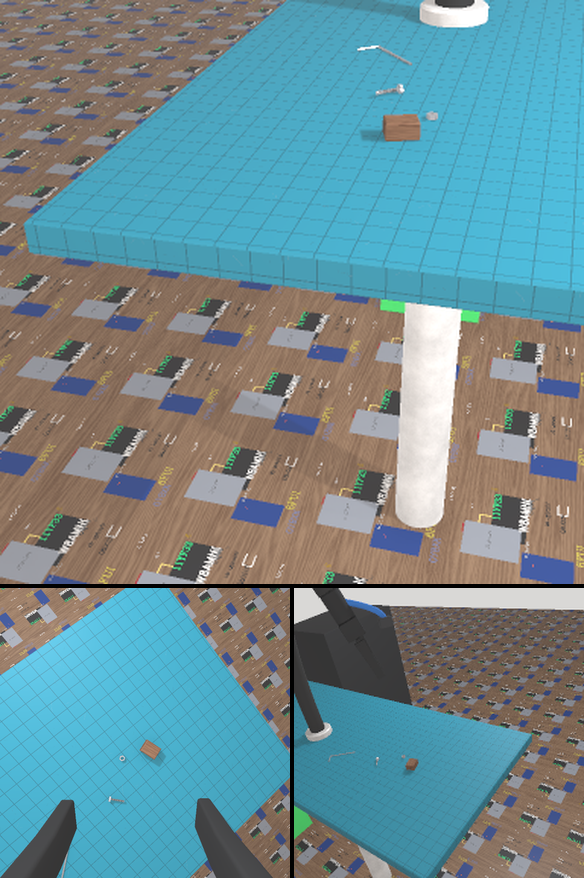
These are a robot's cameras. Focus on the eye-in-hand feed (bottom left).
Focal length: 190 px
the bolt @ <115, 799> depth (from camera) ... 0.363 m
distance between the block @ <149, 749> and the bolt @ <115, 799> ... 0.116 m
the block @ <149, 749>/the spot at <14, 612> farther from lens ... the spot at <14, 612>
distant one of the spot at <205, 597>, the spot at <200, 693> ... the spot at <205, 597>
